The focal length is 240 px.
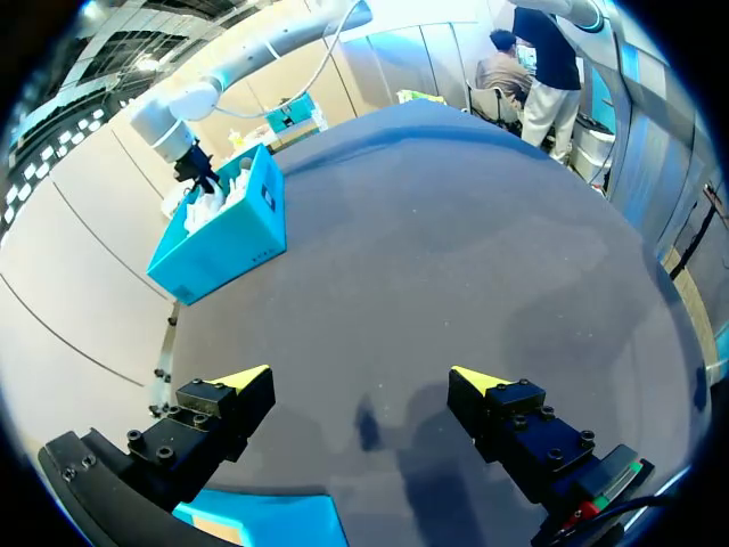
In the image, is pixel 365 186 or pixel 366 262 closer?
pixel 366 262

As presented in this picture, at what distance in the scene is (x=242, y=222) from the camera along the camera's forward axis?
1.212 feet

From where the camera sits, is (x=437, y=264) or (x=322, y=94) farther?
(x=322, y=94)

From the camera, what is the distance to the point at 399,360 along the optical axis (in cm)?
26.7

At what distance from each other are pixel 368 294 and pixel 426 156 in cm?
37.5

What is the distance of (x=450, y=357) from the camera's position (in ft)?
0.82

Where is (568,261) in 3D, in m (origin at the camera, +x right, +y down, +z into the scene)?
(0.299, -0.026, 0.253)

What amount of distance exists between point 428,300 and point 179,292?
511 mm

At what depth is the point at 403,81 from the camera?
1.51m

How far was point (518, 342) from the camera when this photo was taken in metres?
0.23

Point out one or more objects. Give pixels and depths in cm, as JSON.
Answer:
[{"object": "dark tabletop", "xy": [457, 262], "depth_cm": 31.7}]

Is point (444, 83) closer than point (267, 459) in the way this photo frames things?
No

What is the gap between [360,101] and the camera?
5.940 feet

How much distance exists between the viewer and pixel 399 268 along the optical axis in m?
0.34

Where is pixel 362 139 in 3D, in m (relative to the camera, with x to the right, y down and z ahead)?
(0.002, -0.434, 0.661)

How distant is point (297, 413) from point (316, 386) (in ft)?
0.14

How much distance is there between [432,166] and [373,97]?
1.87 metres

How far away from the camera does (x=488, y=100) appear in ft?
4.38
